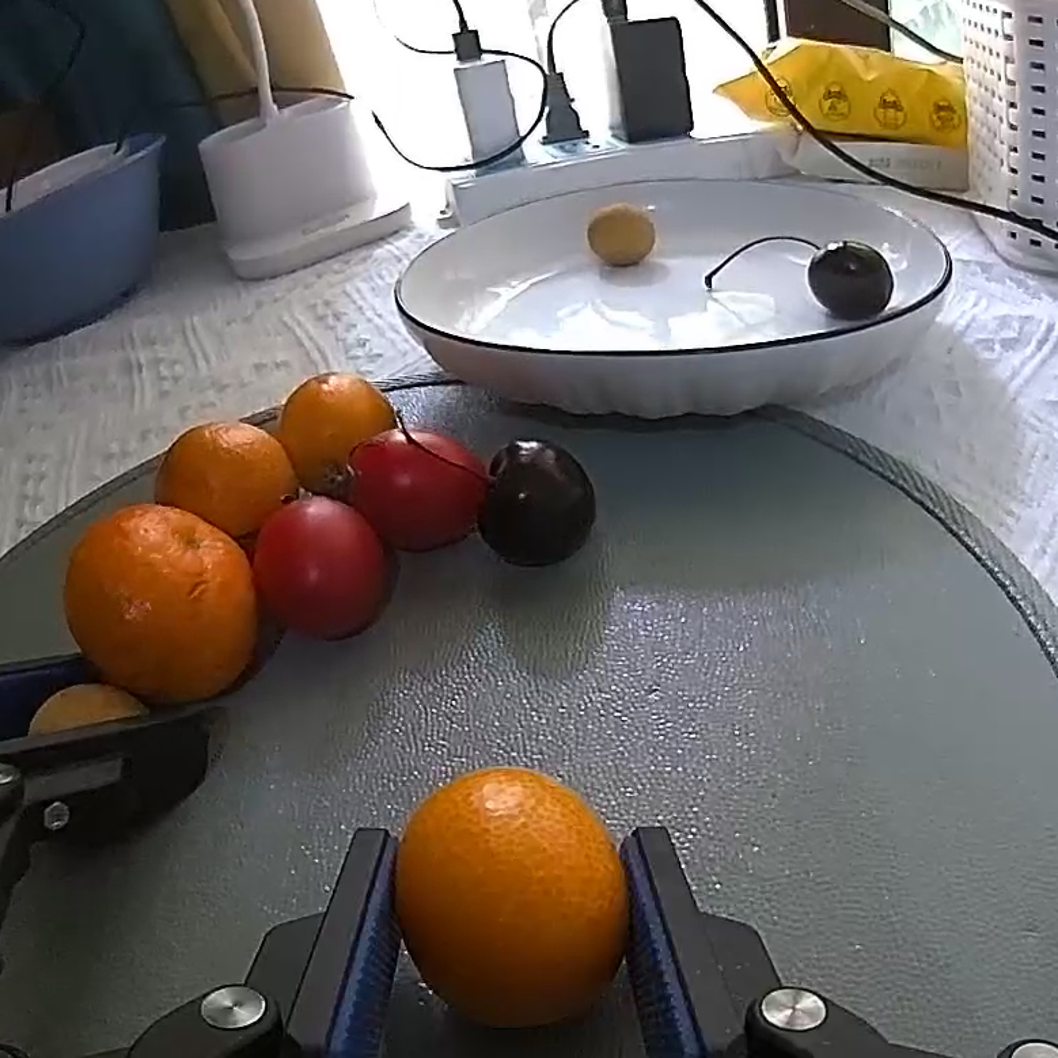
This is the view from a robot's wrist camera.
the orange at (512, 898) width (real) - 1.2 inches.
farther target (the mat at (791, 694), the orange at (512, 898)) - The mat.
